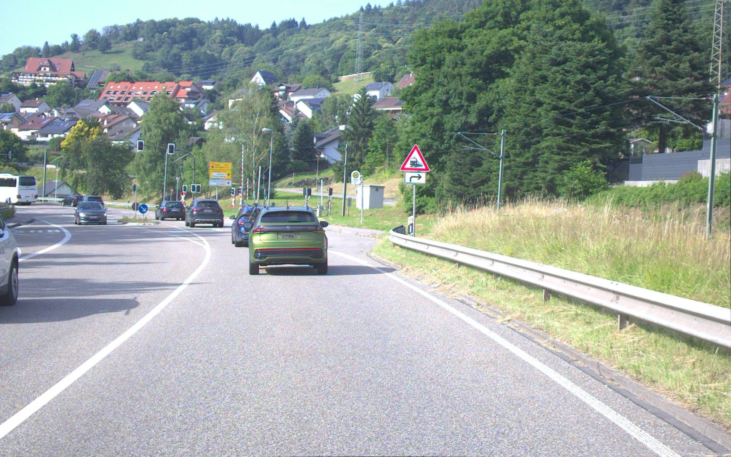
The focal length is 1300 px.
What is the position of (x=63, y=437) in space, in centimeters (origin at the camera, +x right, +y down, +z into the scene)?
(-196, 139, 852)

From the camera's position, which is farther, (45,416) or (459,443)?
(45,416)

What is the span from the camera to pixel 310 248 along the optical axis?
27.2 meters

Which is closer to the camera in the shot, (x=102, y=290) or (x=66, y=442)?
(x=66, y=442)

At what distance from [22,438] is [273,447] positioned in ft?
5.57

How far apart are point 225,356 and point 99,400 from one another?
3.01 meters

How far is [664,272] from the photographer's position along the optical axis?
18174 millimetres

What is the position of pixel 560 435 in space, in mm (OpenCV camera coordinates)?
(1301, 1386, 8592)

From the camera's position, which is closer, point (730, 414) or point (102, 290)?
point (730, 414)

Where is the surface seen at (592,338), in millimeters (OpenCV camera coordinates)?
(2332, 1155, 13262)

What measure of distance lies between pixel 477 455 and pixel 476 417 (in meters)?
1.46

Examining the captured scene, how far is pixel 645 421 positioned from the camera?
938cm

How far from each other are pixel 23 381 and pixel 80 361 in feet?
4.31

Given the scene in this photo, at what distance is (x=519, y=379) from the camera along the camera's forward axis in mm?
11466

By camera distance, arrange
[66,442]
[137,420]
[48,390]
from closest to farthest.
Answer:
[66,442] → [137,420] → [48,390]

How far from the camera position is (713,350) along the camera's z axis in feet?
37.4

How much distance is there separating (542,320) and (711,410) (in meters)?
6.88

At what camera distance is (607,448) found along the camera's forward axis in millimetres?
8259

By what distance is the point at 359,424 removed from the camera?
9.07 meters

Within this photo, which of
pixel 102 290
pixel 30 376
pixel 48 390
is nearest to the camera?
pixel 48 390

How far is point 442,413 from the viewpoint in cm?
961

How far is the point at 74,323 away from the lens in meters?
16.8

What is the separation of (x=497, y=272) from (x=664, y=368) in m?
12.0
